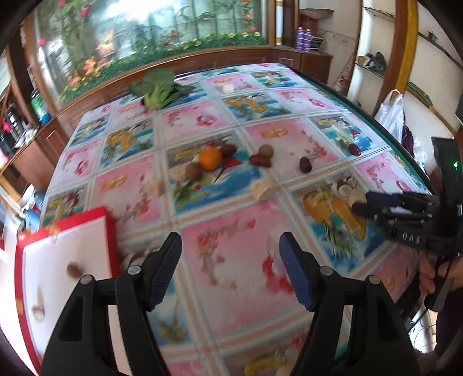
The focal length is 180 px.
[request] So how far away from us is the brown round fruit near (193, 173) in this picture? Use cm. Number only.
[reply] 22.8
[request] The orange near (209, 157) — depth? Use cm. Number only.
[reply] 23.2
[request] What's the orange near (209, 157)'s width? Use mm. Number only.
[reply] 30
